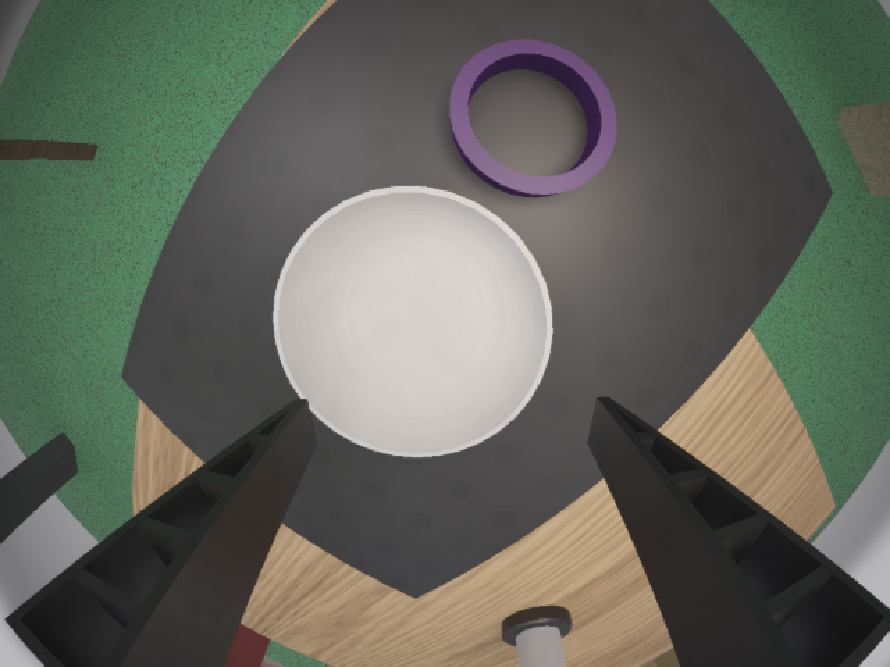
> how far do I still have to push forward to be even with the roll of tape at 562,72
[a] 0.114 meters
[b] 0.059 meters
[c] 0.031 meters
[a]
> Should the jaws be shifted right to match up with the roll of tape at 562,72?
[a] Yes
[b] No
[a]
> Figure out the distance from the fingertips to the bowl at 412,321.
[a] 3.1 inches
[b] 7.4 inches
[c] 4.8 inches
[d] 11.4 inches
[c]
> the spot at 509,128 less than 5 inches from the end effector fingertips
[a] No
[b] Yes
[a]
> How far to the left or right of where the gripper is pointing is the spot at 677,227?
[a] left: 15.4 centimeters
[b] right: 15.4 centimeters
[b]
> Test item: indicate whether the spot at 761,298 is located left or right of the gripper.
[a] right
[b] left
[a]
